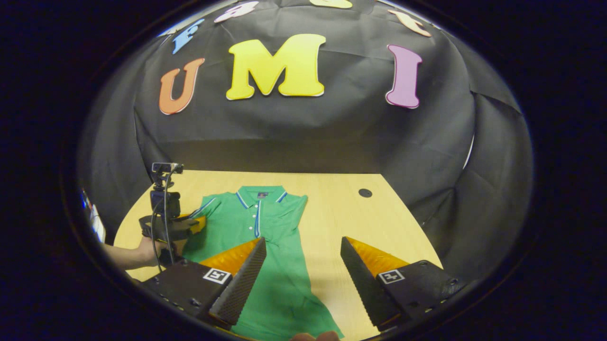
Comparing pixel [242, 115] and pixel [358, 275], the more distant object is pixel [242, 115].
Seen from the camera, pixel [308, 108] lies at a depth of 45.4 cm.
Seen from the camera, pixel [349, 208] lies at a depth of 46.2 cm.
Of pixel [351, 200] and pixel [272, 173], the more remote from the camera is pixel [272, 173].
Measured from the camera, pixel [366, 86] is 38.4 cm away.
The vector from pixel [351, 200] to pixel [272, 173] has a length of 34.8 cm.
